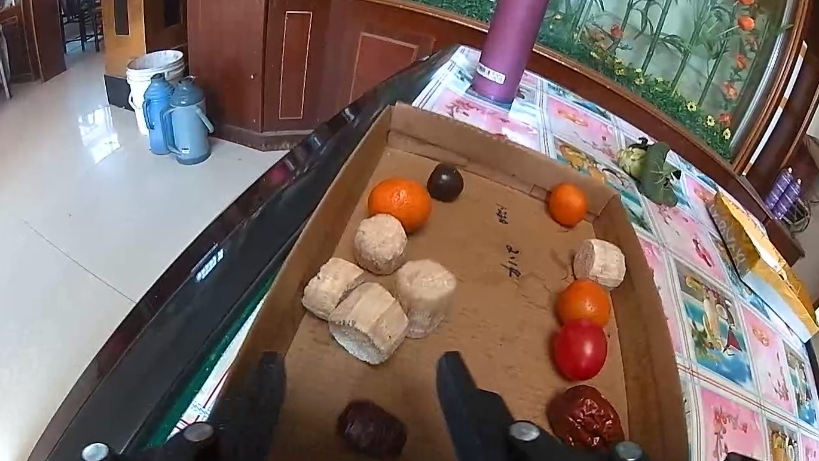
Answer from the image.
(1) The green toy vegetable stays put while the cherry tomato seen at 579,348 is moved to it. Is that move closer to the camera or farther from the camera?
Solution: farther
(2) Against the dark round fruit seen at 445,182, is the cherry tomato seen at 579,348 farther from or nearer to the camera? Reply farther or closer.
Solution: closer
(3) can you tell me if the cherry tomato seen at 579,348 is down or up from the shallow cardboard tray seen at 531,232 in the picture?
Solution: down
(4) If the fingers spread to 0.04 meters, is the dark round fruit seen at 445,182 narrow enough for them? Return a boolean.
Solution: true
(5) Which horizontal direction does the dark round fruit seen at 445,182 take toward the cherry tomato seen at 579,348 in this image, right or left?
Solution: right
